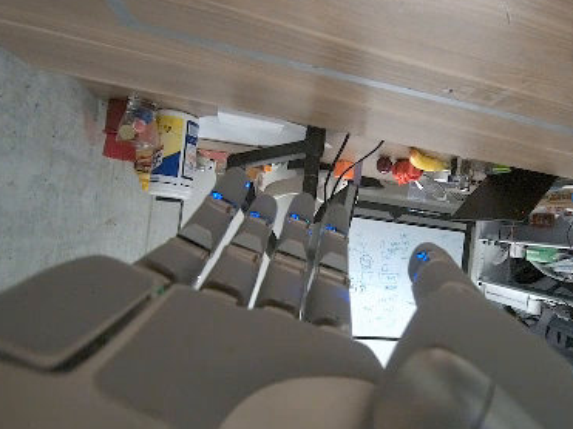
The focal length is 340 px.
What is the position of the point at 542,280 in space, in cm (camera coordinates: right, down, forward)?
(175.3, 41.6, 207.5)

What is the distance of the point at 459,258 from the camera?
234.2 cm

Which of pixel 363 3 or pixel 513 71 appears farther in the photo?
pixel 513 71

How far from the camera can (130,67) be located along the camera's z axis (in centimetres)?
59.5

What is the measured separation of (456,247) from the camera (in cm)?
233.9

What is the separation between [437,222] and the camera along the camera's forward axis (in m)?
2.316

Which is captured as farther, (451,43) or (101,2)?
(101,2)

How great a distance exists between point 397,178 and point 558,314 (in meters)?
1.631

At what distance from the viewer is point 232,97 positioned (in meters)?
0.645

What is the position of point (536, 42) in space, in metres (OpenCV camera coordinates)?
(0.255, -0.163, 0.317)

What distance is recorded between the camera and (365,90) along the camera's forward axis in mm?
504

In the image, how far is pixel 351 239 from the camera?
7.342 ft

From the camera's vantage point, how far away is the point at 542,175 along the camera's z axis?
33.60 inches

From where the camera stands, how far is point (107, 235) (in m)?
1.155

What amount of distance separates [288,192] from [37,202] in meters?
1.063

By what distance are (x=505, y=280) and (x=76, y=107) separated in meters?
2.669

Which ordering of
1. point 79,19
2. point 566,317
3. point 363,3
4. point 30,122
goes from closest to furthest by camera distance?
point 363,3 → point 79,19 → point 30,122 → point 566,317

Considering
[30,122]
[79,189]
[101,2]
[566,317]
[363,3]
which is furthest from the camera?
[566,317]

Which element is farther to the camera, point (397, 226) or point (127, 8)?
point (397, 226)

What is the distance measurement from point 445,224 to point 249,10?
90.89 inches

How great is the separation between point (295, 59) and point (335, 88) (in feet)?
0.293

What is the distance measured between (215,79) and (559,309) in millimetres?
2297

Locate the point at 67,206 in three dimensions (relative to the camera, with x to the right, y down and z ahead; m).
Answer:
(-0.491, -0.015, 0.883)
